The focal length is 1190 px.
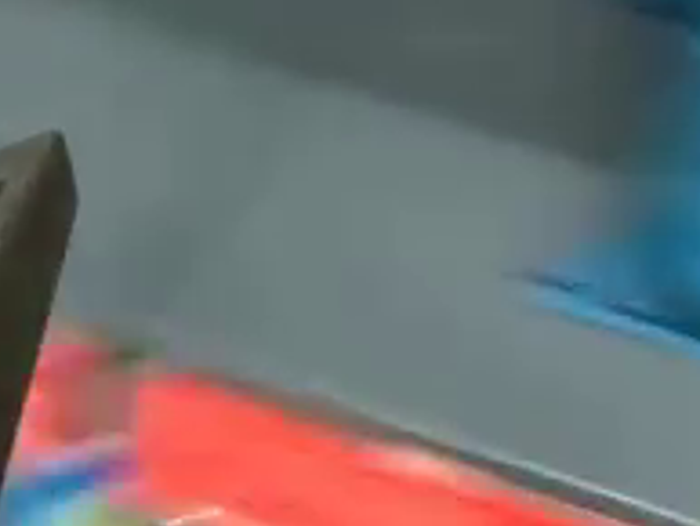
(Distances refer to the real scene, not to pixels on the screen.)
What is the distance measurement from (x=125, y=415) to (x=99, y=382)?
1.1 cm

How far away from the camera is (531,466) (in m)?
0.30

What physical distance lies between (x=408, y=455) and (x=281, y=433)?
0.117 ft

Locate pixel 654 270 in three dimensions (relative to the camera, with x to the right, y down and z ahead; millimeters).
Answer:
(87, 2, 331)

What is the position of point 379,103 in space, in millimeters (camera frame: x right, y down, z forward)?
(11, -52, 387)

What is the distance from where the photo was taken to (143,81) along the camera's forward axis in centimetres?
39.4

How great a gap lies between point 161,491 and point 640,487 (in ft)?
0.44

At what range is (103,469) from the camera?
35.3 cm

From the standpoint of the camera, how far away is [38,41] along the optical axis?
40.7 cm

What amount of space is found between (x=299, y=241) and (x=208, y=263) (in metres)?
0.03

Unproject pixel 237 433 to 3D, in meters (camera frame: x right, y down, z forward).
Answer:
(-0.029, 0.046, 0.329)

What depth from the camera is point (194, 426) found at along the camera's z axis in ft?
1.10

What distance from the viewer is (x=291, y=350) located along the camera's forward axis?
326 millimetres

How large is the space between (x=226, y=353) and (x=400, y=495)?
0.06m

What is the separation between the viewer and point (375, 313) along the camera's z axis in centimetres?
33.4

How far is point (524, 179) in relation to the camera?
366 millimetres

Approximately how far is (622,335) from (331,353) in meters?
0.08

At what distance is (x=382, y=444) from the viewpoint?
0.31 meters
